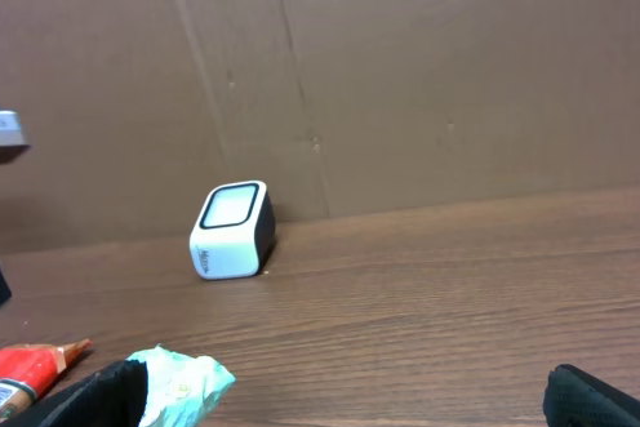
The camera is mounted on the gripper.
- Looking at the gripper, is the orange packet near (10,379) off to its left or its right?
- Going by the photo, left.
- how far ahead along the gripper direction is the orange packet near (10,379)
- The orange packet near (10,379): 21.6 centimeters.
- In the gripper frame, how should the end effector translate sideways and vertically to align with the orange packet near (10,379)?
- Go 31.1 centimeters left and 21.2 centimeters down.
